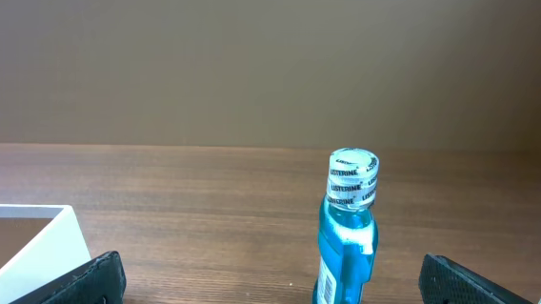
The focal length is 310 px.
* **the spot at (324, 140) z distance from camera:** 62.2 cm
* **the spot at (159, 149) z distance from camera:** 63.4 cm
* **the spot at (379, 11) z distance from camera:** 51.1 cm
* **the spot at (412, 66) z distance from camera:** 54.6 cm
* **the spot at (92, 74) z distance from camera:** 59.6 cm
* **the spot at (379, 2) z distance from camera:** 50.4 cm
